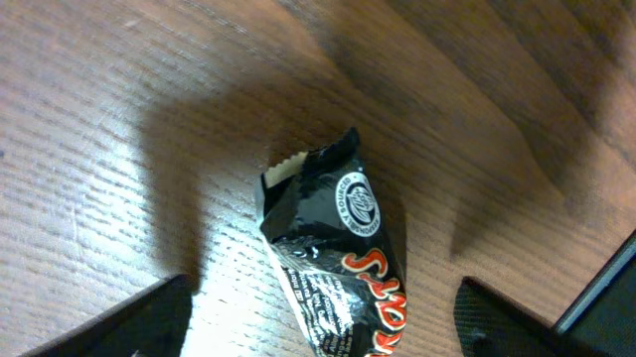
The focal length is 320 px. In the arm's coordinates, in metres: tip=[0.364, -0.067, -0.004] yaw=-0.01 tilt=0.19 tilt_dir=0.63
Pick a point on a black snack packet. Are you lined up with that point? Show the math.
Black snack packet: at (328, 246)
Spot straight below the gripper: (316, 292)
Error right in the image ≈ 0.001 m
Error up in the image ≈ 0.025 m
Image right, in the arm's axes = (cos(yaw), sin(yaw)) = (cos(-0.01), sin(-0.01)) = (1.000, -0.010)
Image up, in the arm's axes = (-sin(yaw), cos(yaw)) = (0.010, 1.000)
Move = error right × image right + error up × image up = 0.001 × (1.000, -0.010) + 0.025 × (0.010, 1.000) = (0.001, 0.025) m
Target = tip + move = (0.364, -0.067) + (0.001, 0.025) = (0.365, -0.042) m
Distance to move = √(0.001² + 0.025²) = 0.025 m
Lined up (within 0.02 m)? 0.025 ≥ 0.02, so no
